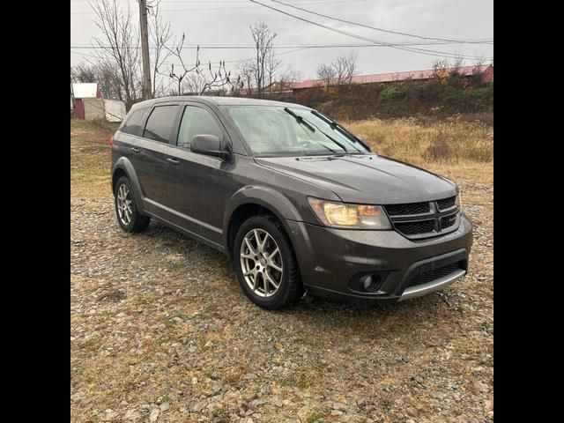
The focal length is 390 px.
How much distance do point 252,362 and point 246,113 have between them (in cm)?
233

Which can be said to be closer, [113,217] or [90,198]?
[113,217]

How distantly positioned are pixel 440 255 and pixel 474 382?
844mm

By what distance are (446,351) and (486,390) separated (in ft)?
1.38

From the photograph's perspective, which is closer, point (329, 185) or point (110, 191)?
point (329, 185)

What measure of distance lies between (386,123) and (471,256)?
25288mm

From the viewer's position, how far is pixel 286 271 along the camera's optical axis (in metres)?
2.96

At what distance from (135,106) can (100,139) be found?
16.2m

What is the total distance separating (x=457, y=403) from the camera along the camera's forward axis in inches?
88.5

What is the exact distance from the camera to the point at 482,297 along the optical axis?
11.7ft

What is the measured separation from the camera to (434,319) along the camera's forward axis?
124 inches

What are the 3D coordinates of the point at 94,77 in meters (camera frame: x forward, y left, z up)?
(59.34, 28.20, 20.10)

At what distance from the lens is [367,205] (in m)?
2.68

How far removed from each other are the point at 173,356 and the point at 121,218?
129 inches

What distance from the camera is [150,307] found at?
131 inches

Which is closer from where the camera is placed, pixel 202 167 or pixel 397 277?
pixel 397 277

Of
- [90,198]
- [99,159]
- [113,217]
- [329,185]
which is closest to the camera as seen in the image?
[329,185]

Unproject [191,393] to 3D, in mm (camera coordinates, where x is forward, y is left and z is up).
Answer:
(2297, 526, -1061)

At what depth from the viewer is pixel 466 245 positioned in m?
3.09

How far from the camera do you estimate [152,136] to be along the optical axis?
462 cm

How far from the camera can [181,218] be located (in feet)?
13.4

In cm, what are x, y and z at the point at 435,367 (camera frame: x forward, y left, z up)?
(256, -100, -102)

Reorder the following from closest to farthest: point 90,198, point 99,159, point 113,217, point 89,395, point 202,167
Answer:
point 89,395
point 202,167
point 113,217
point 90,198
point 99,159
